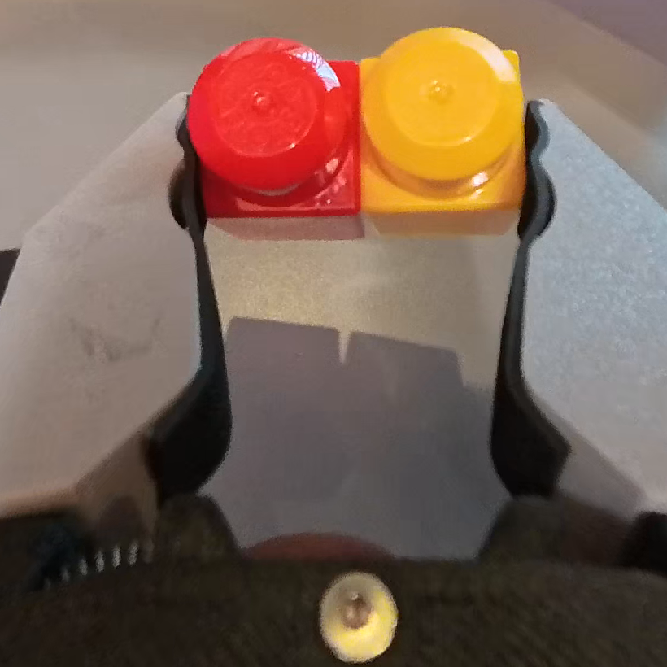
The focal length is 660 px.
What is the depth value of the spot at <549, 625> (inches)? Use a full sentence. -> Seen from the camera, the spot at <549, 625> lies at a depth of 2.2 in.
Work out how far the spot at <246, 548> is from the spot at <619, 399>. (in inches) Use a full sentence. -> A straight line from the spot at <246, 548> to the spot at <619, 399> would be 4.7 in long.
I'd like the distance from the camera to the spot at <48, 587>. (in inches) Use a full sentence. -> From the lens, the spot at <48, 587> is about 2.6 in away.
